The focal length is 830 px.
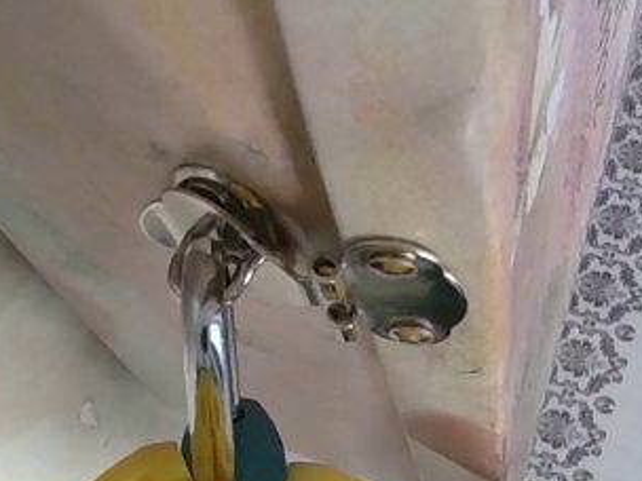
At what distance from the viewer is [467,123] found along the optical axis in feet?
0.212

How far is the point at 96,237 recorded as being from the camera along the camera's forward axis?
0.121m

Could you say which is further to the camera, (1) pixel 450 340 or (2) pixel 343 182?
(1) pixel 450 340

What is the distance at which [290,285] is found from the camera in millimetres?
104

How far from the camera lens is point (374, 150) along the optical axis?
0.233 feet

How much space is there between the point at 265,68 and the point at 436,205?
0.019 meters

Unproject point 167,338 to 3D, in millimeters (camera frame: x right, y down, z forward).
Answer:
(-28, 18, 150)

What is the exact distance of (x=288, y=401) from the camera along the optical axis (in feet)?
0.491

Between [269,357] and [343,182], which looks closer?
[343,182]

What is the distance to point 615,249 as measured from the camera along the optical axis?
28.06 inches

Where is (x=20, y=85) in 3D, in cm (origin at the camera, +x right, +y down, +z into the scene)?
(-3.4, -1.7, 9.0)

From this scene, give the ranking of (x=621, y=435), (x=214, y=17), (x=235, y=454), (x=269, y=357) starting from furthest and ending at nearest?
1. (x=621, y=435)
2. (x=269, y=357)
3. (x=235, y=454)
4. (x=214, y=17)

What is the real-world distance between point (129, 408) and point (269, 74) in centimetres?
15.5

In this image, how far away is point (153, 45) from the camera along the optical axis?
72mm

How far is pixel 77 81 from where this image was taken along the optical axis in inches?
3.30

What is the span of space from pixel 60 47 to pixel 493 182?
4.3 centimetres
